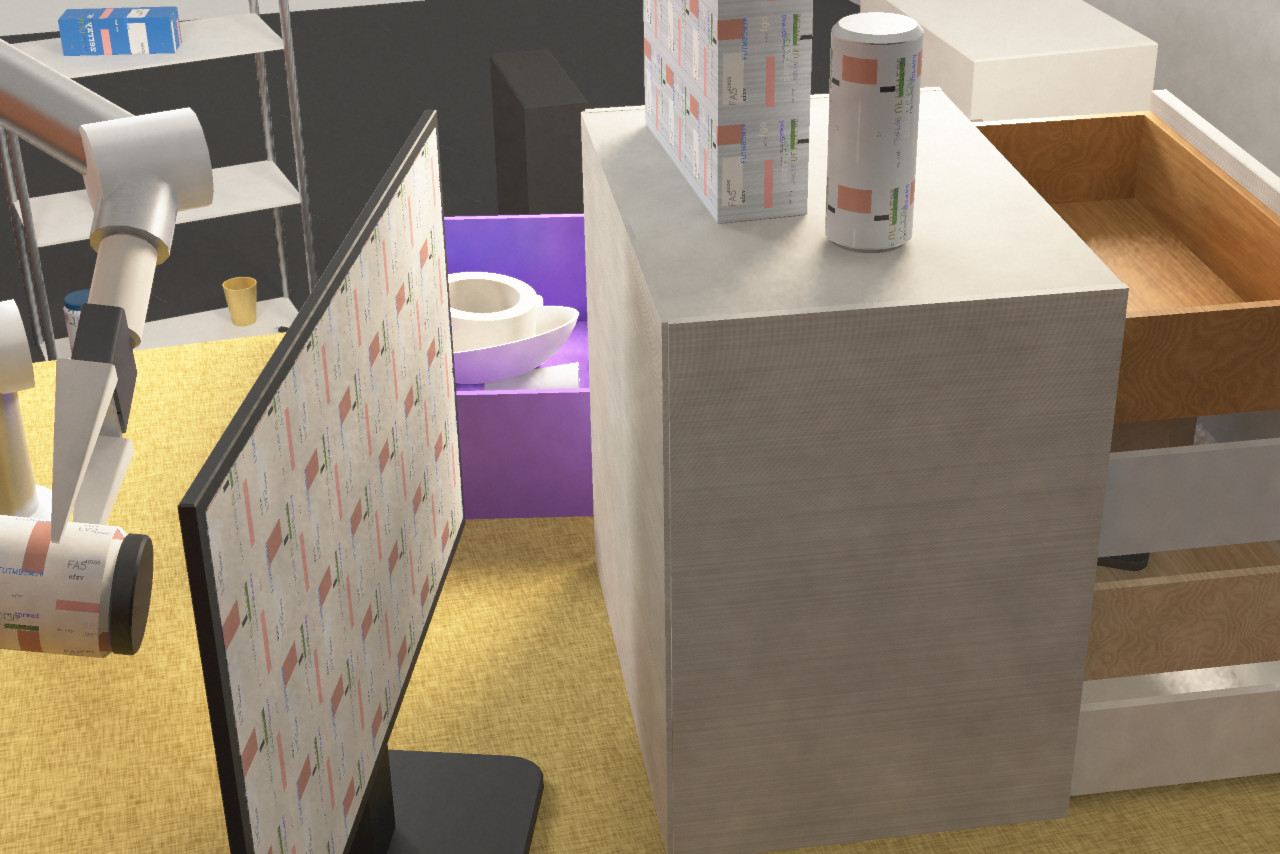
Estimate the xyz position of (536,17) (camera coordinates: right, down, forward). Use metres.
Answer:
(-0.328, -1.297, 5.941)

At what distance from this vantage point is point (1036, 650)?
1187 millimetres

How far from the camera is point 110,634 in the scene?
1.21 metres

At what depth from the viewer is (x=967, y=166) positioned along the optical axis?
1.25 meters

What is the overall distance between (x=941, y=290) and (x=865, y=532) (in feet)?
0.51

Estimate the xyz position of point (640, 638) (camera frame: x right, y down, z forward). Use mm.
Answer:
(0, 144, 1275)

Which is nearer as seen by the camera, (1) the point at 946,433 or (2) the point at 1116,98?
(1) the point at 946,433

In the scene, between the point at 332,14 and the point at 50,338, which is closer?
the point at 50,338

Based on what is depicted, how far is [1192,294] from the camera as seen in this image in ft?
4.23

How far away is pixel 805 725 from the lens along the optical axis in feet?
3.90

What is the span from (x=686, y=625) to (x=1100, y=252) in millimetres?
448

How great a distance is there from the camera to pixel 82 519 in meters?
1.30

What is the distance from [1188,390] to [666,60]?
403mm

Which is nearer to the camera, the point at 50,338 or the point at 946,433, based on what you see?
the point at 946,433

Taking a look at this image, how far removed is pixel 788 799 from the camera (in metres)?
1.21

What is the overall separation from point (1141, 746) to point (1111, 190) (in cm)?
43.9

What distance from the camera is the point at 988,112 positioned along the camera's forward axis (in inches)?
133.87
